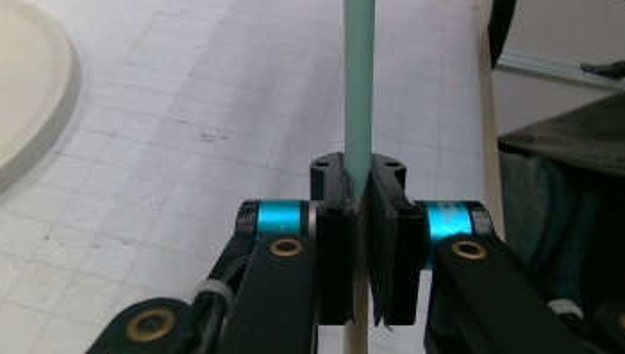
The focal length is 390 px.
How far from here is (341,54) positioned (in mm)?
276

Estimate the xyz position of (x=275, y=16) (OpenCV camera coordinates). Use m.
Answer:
(-0.028, -0.124, 0.296)

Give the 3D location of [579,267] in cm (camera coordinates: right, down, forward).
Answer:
(19.6, 6.6, 28.2)

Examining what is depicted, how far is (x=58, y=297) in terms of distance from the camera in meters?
0.18

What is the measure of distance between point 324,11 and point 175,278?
0.23 metres

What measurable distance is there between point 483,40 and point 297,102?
0.16 m

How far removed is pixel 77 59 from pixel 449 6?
11.14 inches

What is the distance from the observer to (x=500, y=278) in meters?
0.06

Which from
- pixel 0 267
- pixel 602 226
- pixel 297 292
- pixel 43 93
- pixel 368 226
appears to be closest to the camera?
pixel 297 292

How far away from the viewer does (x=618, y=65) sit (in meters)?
1.18

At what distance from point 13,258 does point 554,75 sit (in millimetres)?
1375

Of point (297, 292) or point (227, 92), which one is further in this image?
point (227, 92)

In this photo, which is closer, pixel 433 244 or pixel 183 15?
pixel 433 244

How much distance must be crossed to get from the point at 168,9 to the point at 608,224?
37.2 centimetres

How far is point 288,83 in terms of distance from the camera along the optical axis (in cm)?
25.8

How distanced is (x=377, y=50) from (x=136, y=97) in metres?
0.17

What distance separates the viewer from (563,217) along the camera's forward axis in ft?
1.02

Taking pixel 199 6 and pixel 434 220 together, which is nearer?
pixel 434 220

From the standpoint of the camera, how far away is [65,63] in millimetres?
244

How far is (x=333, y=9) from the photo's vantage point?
12.02 inches

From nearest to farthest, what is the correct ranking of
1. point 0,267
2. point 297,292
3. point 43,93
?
point 297,292 < point 0,267 < point 43,93

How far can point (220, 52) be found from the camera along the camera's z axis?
0.27 meters

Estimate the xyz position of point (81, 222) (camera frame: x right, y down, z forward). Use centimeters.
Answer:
(-11.8, 2.3, 19.8)
